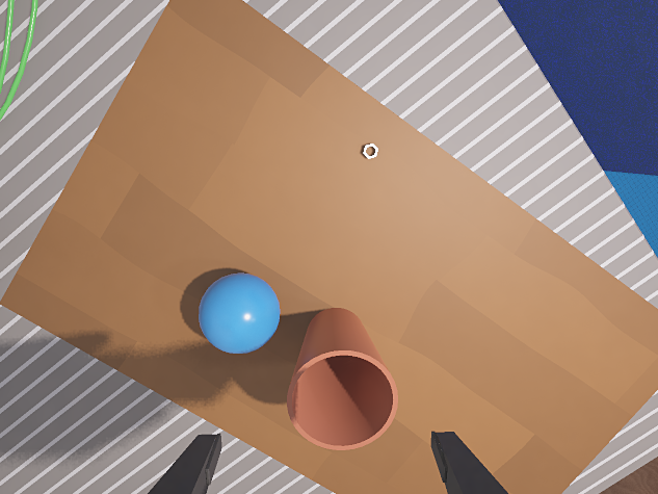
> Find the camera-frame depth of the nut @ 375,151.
31.5 cm
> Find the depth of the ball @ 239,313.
28.7 cm
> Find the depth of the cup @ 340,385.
32.2 cm
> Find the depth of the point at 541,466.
38.5 cm
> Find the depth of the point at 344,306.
34.6 cm
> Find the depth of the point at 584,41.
69.3 cm
